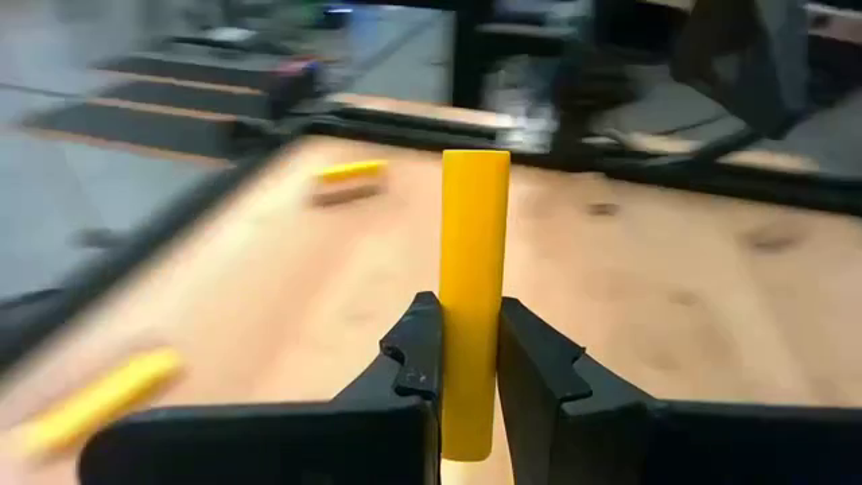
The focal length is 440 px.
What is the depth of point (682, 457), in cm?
3.7
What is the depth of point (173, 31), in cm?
371.4
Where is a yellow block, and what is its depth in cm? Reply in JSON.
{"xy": [342, 173], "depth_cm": 49.3}
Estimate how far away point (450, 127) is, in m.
0.63
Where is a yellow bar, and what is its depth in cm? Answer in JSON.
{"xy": [474, 169], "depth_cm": 10.0}
